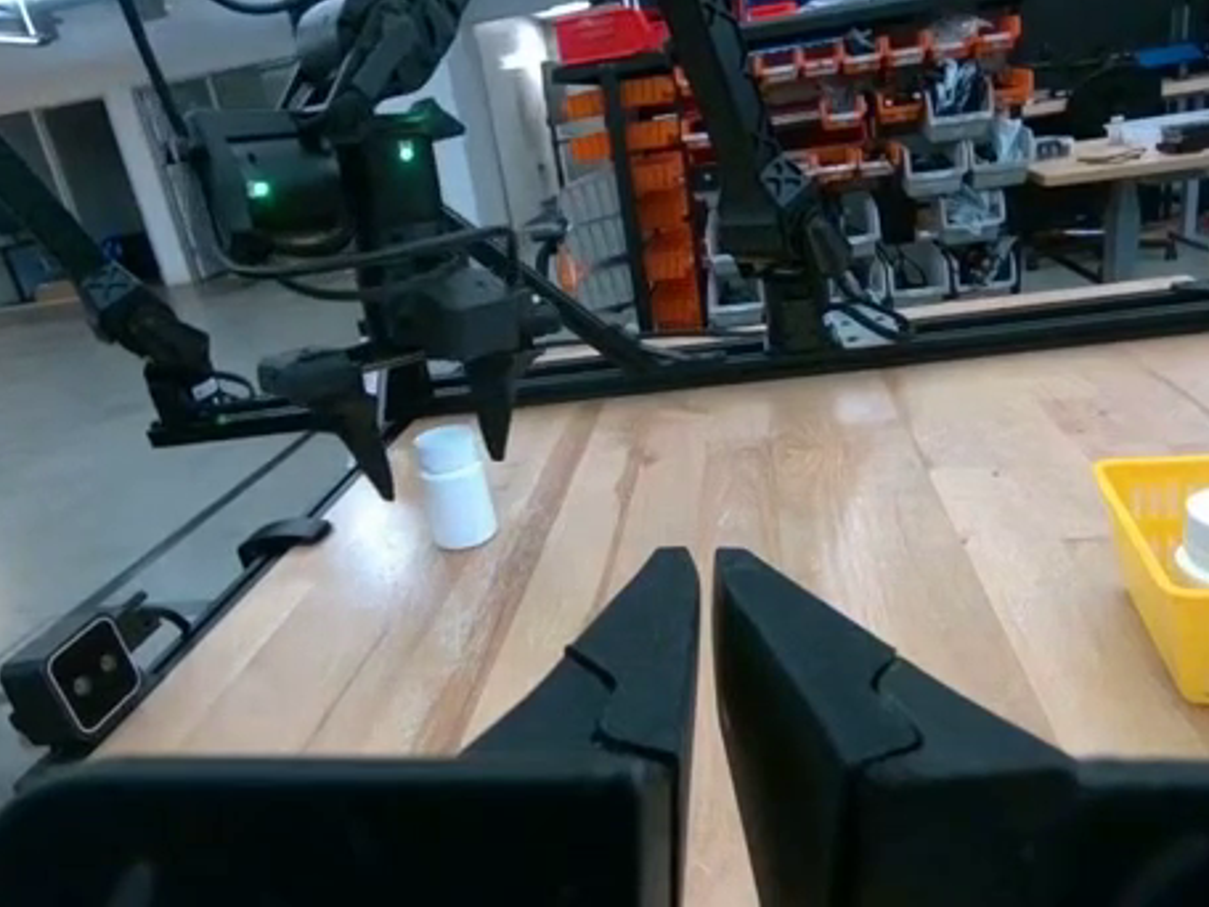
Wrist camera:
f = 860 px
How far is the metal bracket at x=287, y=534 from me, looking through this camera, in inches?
Roughly 23.1 inches
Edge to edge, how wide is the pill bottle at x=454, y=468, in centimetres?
Roughly 3.9 centimetres
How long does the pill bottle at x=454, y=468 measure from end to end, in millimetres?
Roughly 76 millimetres
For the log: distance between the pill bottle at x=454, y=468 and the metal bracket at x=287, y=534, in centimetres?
Roughly 14.8 centimetres
